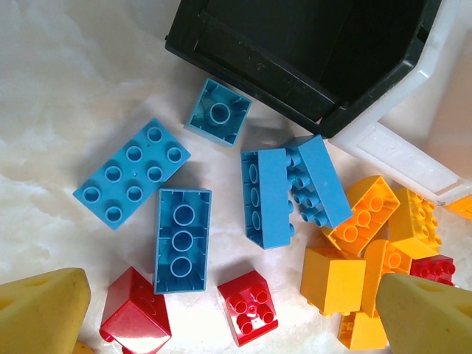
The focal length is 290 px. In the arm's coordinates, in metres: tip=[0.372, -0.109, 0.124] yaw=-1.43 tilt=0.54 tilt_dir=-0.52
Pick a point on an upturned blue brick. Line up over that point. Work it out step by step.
Upturned blue brick: pixel (182, 240)
Spot straight below the gripper: (183, 231)
Gap right in the picture ≈ 0.001 m
Gap up in the picture ≈ -0.007 m
Picture right, in the arm's axes = (cos(yaw), sin(yaw)) = (cos(-1.43), sin(-1.43)) = (0.140, -0.990)
Picture up, in the arm's axes = (-sin(yaw), cos(yaw)) = (0.990, 0.140)
Move = gap right × picture right + gap up × picture up = 0.001 × (0.140, -0.990) + (-0.007) × (0.990, 0.140) = (-0.007, -0.002) m
Target = tip + move = (0.372, -0.109) + (-0.007, -0.002) = (0.365, -0.111) m
Length of the move = √((-0.007)² + (-0.002)²) = 0.007 m
Lined up before moving (within 0.02 m)? 0.007 < 0.02, so yes
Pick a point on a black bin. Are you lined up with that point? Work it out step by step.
Black bin: pixel (310, 51)
Spot straight below the gripper: (183, 231)
Gap right in the picture ≈ 0.099 m
Gap up in the picture ≈ 0.125 m
Picture right, in the arm's axes = (cos(yaw), sin(yaw)) = (cos(-1.43), sin(-1.43)) = (0.140, -0.990)
Picture up, in the arm's axes = (-sin(yaw), cos(yaw)) = (0.990, 0.140)
Move = gap right × picture right + gap up × picture up = 0.099 × (0.140, -0.990) + 0.125 × (0.990, 0.140) = (0.138, -0.081) m
Target = tip + move = (0.372, -0.109) + (0.138, -0.081) = (0.510, -0.190) m
Length of the move = √(0.138² + (-0.081)²) = 0.160 m
Lined up (within 0.02 m)? 0.160 ≥ 0.02, so no
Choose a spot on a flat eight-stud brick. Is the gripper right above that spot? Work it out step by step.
Flat eight-stud brick: pixel (131, 173)
Spot straight below the gripper: (183, 231)
Gap right in the picture ≈ -0.029 m
Gap up in the picture ≈ 0.034 m
Picture right, in the arm's axes = (cos(yaw), sin(yaw)) = (cos(-1.43), sin(-1.43)) = (0.140, -0.990)
Picture up, in the arm's axes = (-sin(yaw), cos(yaw)) = (0.990, 0.140)
Move = gap right × picture right + gap up × picture up = -0.029 × (0.140, -0.990) + 0.034 × (0.990, 0.140) = (0.030, 0.033) m
Target = tip + move = (0.372, -0.109) + (0.030, 0.033) = (0.402, -0.076) m
Length of the move = √(0.030² + 0.033²) = 0.045 m
Lined up (within 0.02 m)? 0.045 ≥ 0.02, so no
